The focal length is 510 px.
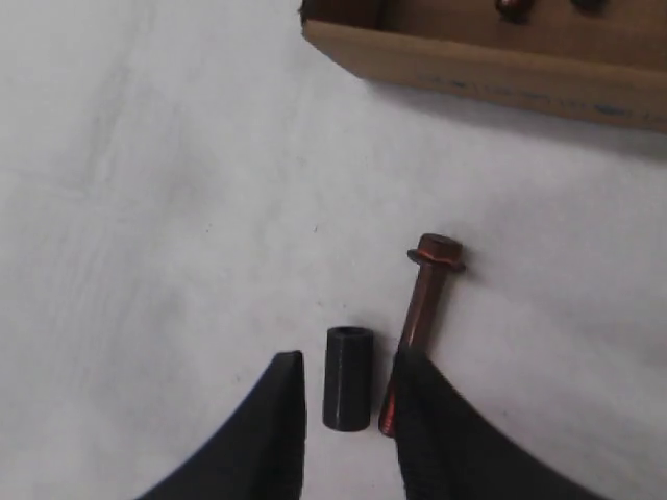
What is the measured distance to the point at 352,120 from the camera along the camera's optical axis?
0.19 meters

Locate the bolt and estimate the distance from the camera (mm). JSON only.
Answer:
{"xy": [422, 314], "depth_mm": 174}

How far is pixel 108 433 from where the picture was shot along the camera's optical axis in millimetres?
241

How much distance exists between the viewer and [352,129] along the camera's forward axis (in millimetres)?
194

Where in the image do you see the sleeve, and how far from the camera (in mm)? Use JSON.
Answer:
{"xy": [346, 378], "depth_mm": 178}

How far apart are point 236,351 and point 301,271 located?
0.151ft

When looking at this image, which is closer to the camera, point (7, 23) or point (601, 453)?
point (601, 453)

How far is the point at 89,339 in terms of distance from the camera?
0.25 metres

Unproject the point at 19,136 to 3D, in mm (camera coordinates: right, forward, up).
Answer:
(-167, 268, 47)

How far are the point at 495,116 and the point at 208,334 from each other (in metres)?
0.14

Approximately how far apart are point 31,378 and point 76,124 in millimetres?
131

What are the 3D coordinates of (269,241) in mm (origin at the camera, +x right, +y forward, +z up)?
(-28, 208, -6)

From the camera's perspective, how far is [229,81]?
0.711ft

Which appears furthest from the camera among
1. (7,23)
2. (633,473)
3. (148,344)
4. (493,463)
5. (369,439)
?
(7,23)

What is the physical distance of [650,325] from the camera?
0.507 feet

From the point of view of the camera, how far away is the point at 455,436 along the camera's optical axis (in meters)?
0.08

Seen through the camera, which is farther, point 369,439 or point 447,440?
point 369,439

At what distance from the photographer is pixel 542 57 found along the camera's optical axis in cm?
12.2
